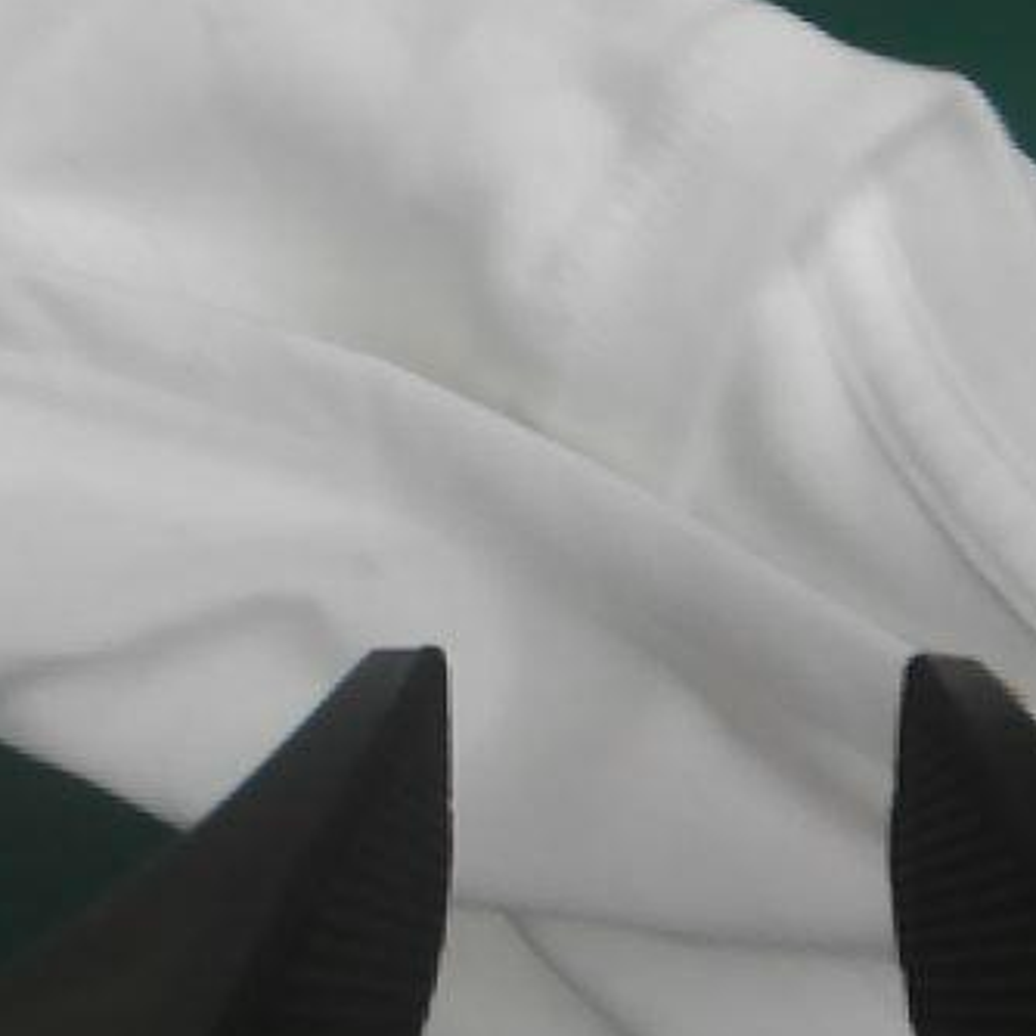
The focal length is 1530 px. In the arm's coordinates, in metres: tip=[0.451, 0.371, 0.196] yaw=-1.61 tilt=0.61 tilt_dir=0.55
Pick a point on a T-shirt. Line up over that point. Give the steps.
T-shirt: pixel (283, 308)
Spot straight below the gripper: (857, 700)
Offset right in the picture ~ -0.076 m
Offset up in the picture ~ 0.049 m
Picture right, in the arm's axes = (cos(yaw), sin(yaw)) = (cos(-1.61), sin(-1.61)) = (-0.039, -0.999)
Picture up, in the arm's axes = (-sin(yaw), cos(yaw)) = (0.999, -0.039)
Move = offset right * picture right + offset up * picture up = -0.076 * (-0.039, -0.999) + 0.049 * (0.999, -0.039) = (0.052, 0.074) m
New position = tip + move = (0.451, 0.371) + (0.052, 0.074) = (0.503, 0.445) m
Distance to move = sqrt(0.052**2 + 0.074**2) = 0.090 m
Lined up before moving (within 0.02 m)? 0.090 >= 0.02, so no
